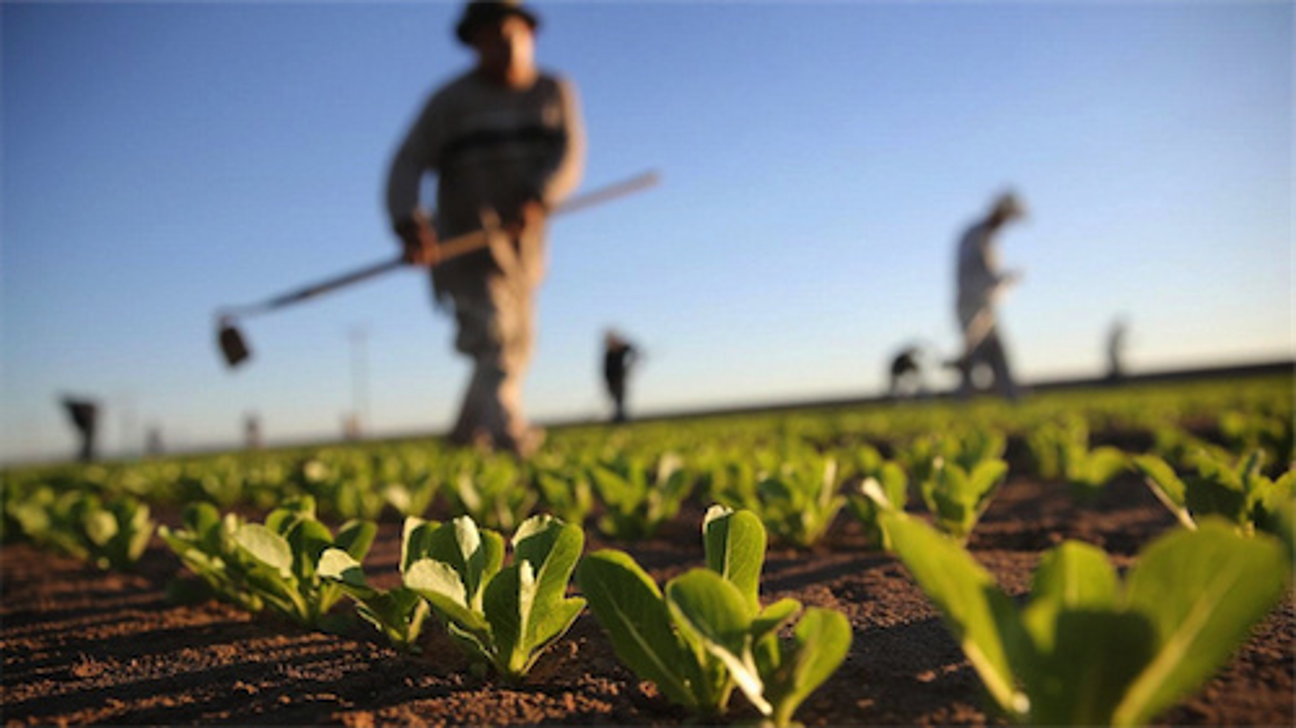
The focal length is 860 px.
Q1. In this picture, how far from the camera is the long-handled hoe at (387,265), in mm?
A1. 3241 mm

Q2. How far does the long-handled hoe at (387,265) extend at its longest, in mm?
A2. 1784 mm

